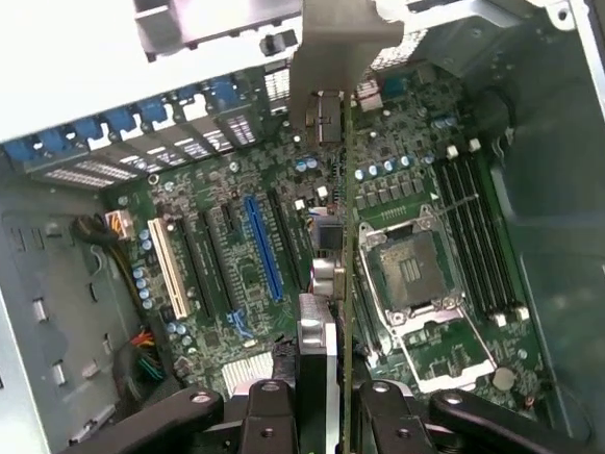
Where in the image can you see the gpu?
[347,288]

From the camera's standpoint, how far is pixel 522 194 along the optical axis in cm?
31.8

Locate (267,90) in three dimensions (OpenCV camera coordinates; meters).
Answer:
(-0.025, -0.097, 0.290)

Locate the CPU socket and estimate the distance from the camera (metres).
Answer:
(409, 274), 0.352 metres

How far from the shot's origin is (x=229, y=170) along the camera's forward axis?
0.353 m

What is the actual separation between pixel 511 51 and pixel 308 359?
247 mm

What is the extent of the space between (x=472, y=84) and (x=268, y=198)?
0.194 m

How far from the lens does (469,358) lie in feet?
1.162

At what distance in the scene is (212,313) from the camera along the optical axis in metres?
0.348

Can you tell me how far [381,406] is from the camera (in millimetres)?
97

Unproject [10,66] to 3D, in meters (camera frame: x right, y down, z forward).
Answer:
(-0.263, -0.145, 0.364)

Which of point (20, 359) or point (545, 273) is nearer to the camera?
point (20, 359)

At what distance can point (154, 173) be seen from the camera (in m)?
0.350

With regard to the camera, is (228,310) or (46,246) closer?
(46,246)

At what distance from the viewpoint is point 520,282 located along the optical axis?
355 millimetres

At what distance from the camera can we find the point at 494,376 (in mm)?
351

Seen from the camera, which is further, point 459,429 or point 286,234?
point 286,234

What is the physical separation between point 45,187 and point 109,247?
0.075m

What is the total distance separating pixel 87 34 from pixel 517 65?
357 mm
